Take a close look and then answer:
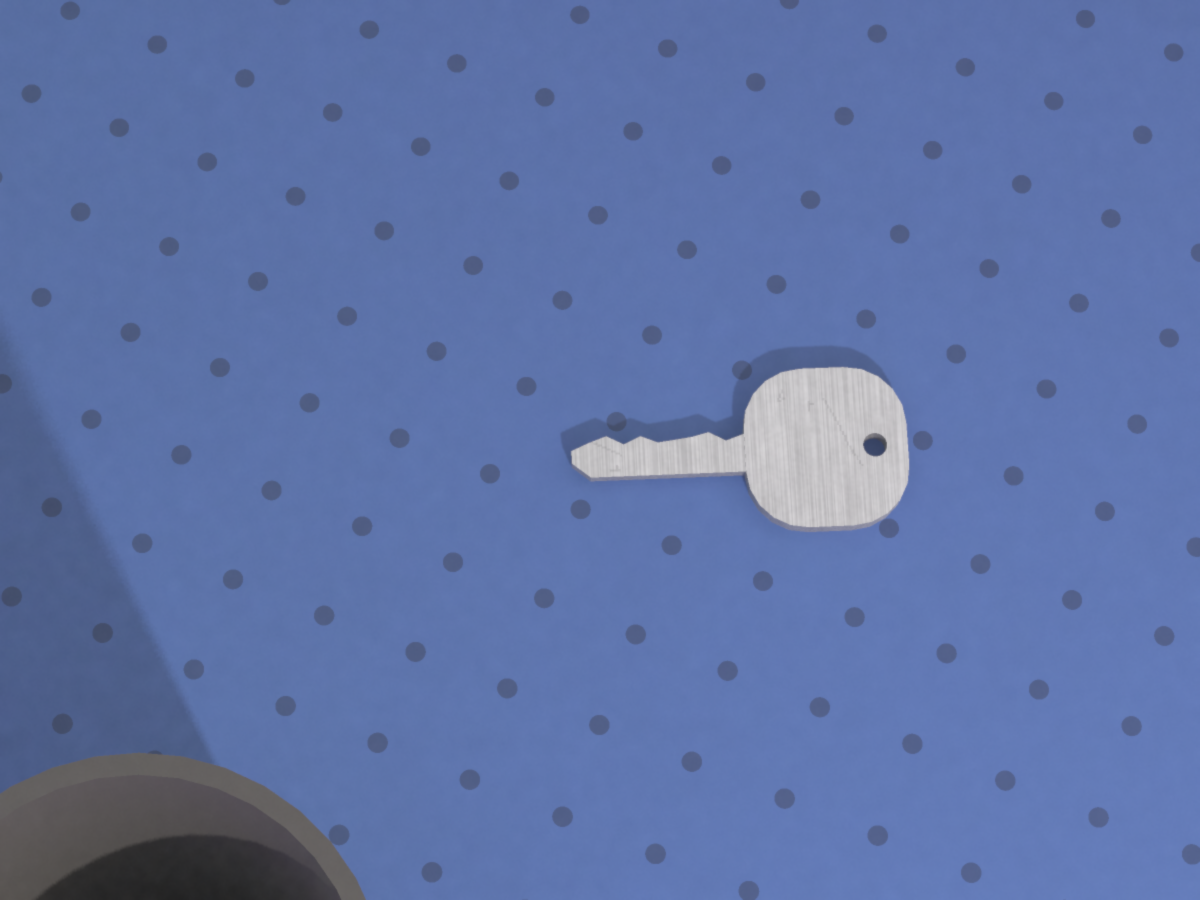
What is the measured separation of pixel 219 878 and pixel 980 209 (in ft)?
0.572

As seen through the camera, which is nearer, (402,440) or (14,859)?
(14,859)

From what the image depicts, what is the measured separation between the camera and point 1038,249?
0.585 m

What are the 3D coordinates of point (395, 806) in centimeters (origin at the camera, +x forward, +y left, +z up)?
(55.9, 3.3, -5.7)

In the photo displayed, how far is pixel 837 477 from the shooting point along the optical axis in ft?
1.873

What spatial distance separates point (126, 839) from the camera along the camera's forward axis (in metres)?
0.498

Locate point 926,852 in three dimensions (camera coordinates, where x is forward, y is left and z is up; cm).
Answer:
(56.0, -5.3, -6.5)

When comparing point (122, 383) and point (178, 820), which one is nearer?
point (178, 820)

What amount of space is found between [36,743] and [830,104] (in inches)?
6.73

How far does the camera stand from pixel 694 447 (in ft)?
1.876

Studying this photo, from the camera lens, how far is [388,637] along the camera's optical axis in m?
0.566

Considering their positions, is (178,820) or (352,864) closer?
(178,820)

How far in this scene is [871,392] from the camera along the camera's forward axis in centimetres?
57.5

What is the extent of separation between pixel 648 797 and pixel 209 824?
96 millimetres

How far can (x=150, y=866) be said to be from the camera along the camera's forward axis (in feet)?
1.687

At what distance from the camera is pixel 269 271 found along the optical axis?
1.905 feet

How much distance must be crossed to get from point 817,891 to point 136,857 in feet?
0.376
